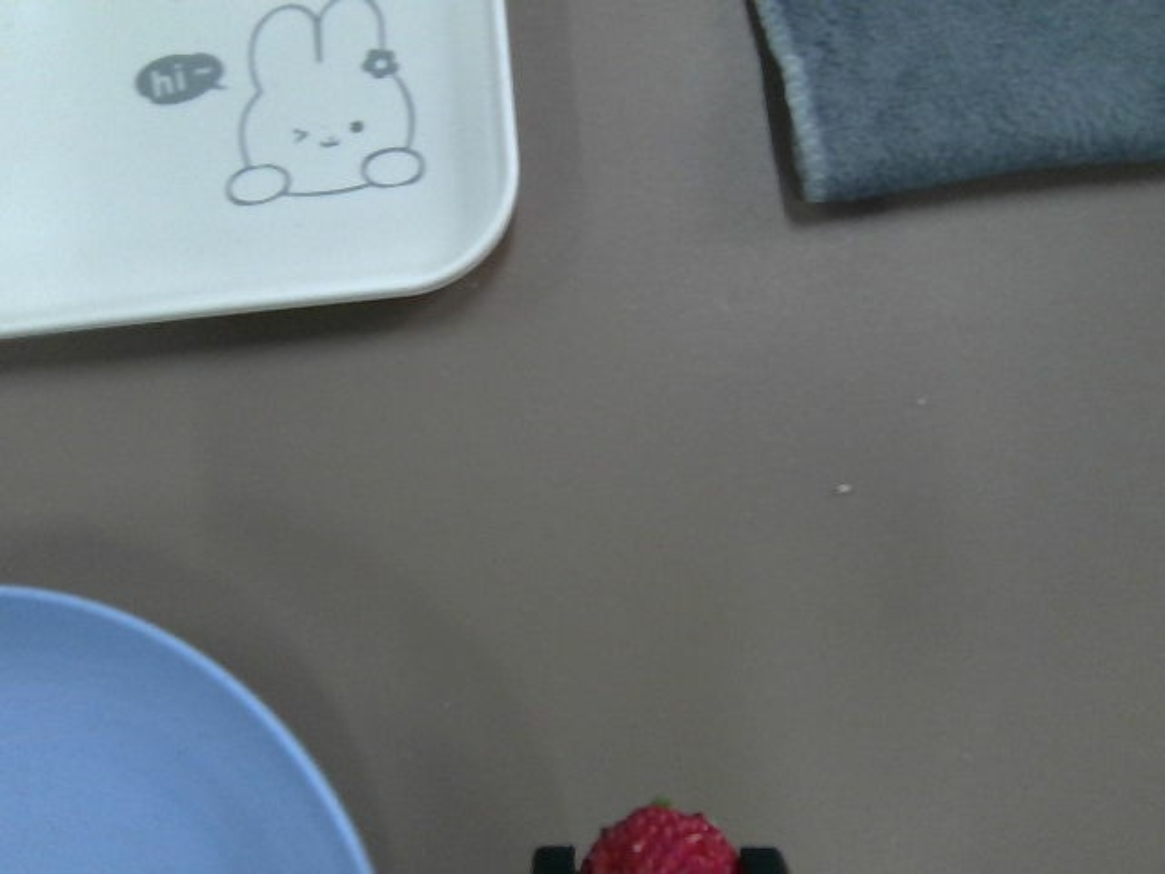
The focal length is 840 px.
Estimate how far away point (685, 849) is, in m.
0.145
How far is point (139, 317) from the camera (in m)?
0.242
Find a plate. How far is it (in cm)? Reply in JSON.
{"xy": [142, 765], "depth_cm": 22.6}
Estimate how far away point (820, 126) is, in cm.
22.0
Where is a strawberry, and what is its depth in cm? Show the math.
Pixel: (661, 838)
Endpoints: (599, 838), (725, 838)
Apparent size = 725 − 599 = 126 px
Actual size ≈ 2.2 cm
Distance from the camera = focal length × actual size ÷ apparent size = 840 × 2.2 ÷ 126 = 14.7 cm
